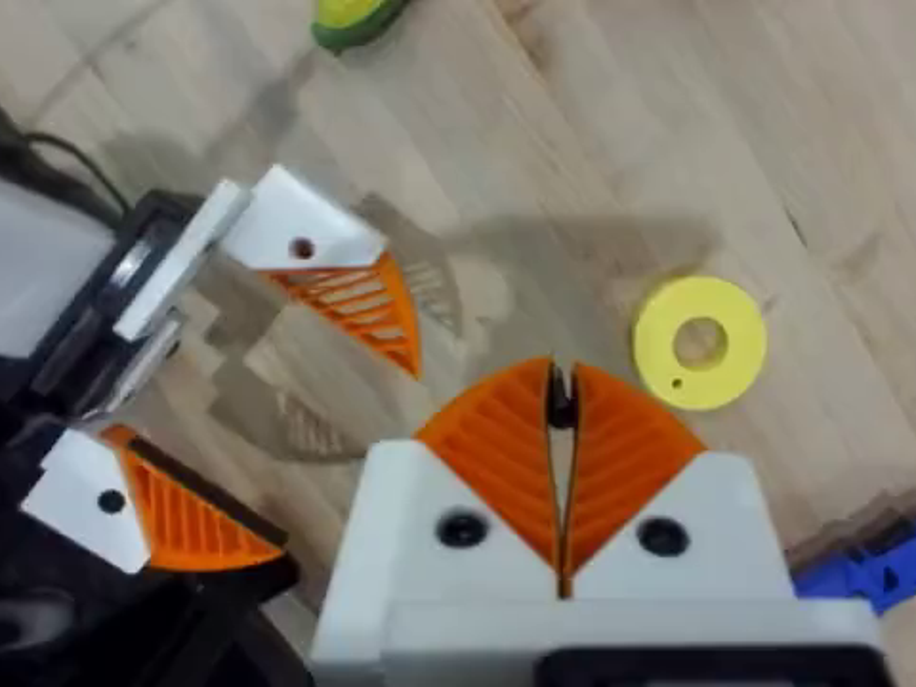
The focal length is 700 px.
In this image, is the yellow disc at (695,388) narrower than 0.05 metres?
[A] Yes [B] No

B

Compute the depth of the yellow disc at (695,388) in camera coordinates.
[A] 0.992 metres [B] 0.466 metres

B

